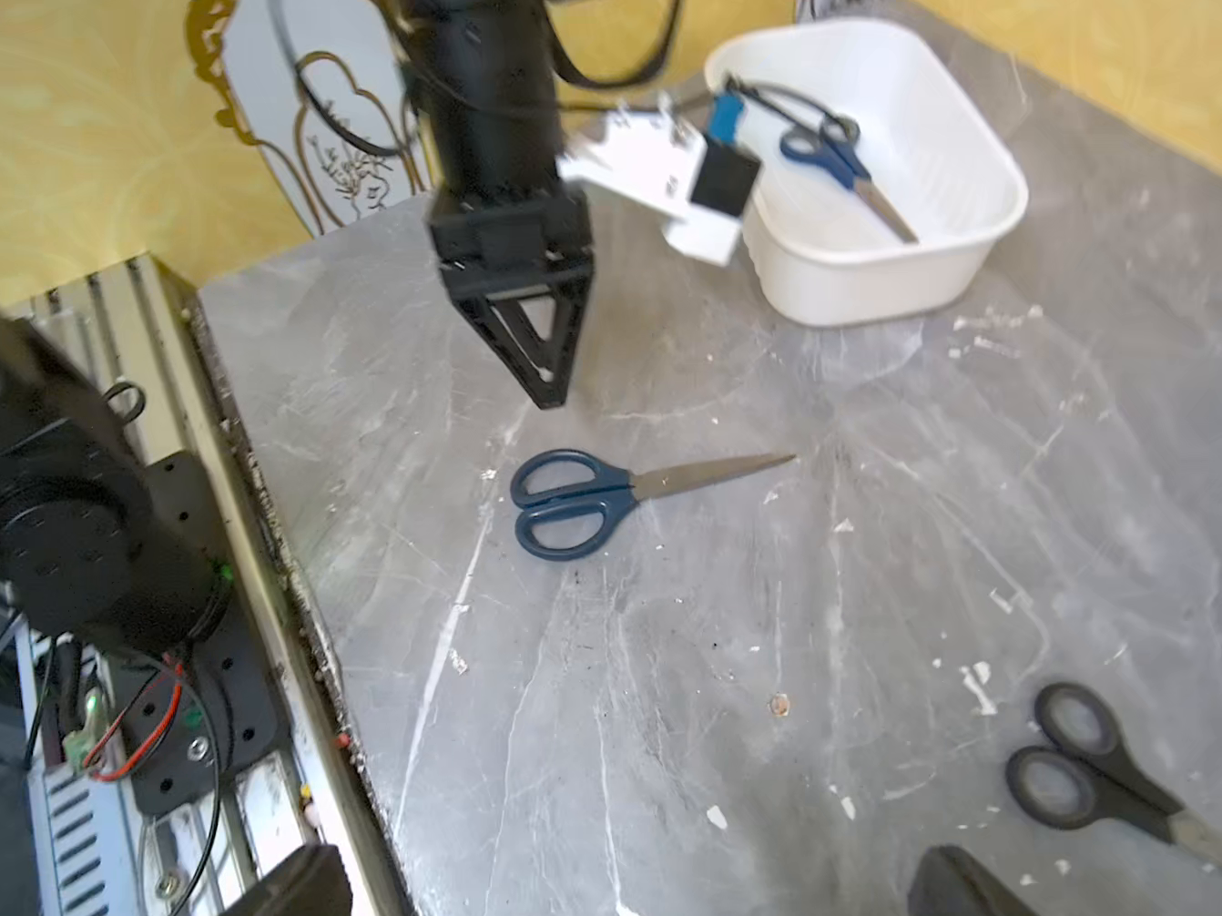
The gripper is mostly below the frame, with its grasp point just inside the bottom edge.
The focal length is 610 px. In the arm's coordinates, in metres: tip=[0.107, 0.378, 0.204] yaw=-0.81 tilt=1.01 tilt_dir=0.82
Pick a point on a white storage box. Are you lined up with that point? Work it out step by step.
White storage box: pixel (837, 269)
Spot straight below the gripper: (654, 908)
Gap right in the image ≈ 0.120 m
Gap up in the image ≈ 0.310 m
Image right, in the arm's axes = (cos(yaw), sin(yaw)) = (cos(-0.81), sin(-0.81)) = (0.689, -0.724)
Image up, in the arm's axes = (-sin(yaw), cos(yaw)) = (0.724, 0.689)
Move = gap right · image right + gap up · image up = 0.120 · (0.689, -0.724) + 0.310 · (0.724, 0.689) = (0.307, 0.127) m
Goal = tip + move = (0.107, 0.378) + (0.307, 0.127) = (0.414, 0.505) m
Distance to move = √(0.307² + 0.127²) = 0.332 m
Lined up (within 0.02 m)? 0.332 ≥ 0.02, so no
